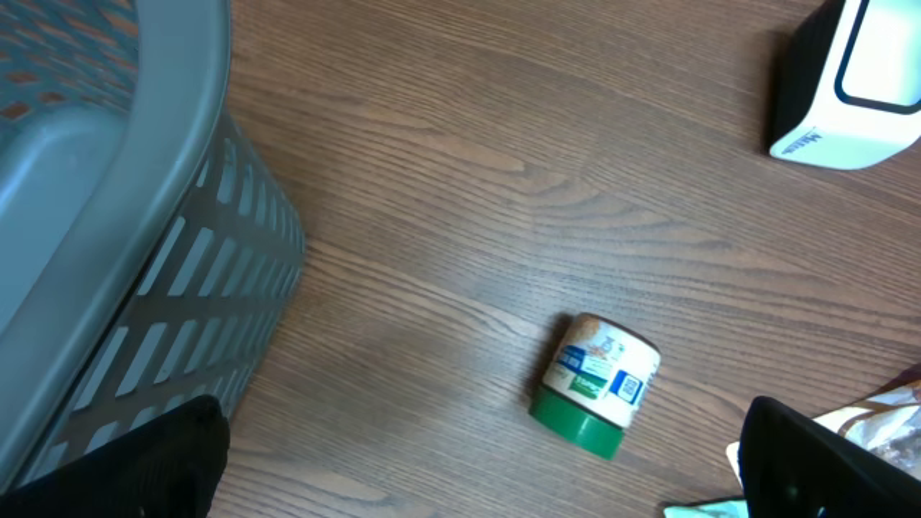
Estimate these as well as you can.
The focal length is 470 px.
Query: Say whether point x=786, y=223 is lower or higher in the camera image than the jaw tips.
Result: Higher.
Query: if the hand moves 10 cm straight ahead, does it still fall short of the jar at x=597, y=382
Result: Yep.
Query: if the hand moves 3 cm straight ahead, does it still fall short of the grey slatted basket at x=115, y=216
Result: Nope.
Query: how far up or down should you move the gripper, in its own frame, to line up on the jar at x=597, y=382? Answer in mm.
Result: 135 mm down.
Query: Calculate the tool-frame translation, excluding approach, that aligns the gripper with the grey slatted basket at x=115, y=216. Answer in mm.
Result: 71 mm to the left / 38 mm up.
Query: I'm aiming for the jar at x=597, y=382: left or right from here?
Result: Right.
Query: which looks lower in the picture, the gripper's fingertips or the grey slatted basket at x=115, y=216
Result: The gripper's fingertips.
